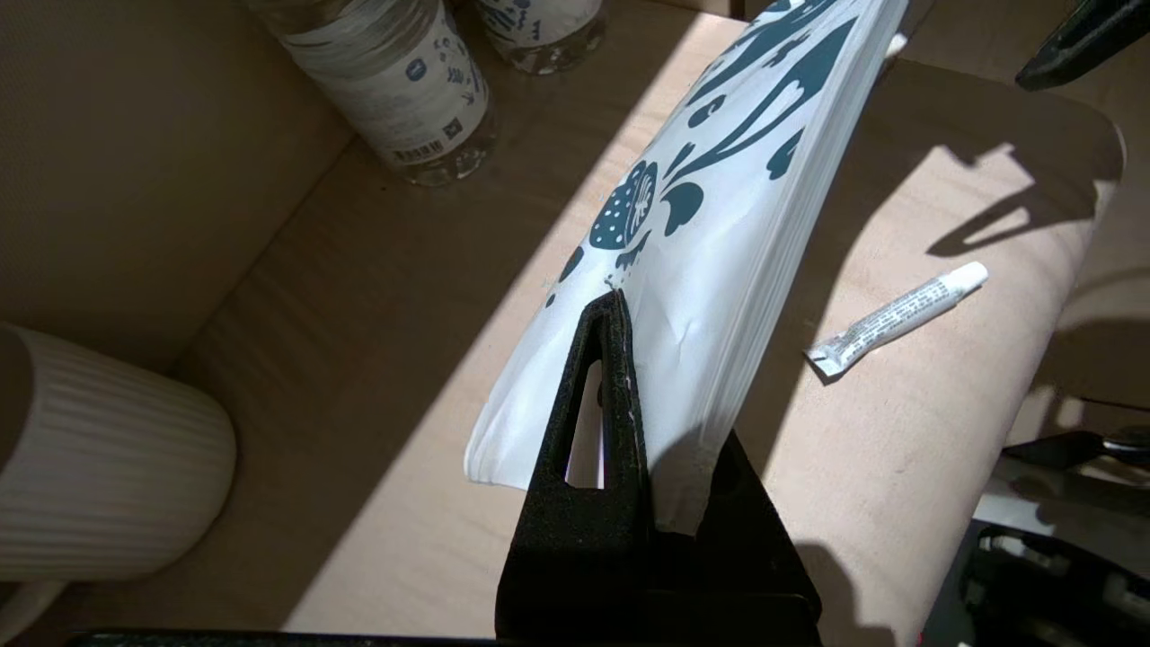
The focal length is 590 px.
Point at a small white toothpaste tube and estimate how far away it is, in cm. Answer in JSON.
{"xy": [940, 293], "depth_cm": 22.3}
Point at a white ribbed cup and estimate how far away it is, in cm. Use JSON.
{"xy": [118, 438], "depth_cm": 22.5}
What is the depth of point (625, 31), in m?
0.325
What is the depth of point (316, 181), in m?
0.338
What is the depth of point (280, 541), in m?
0.260
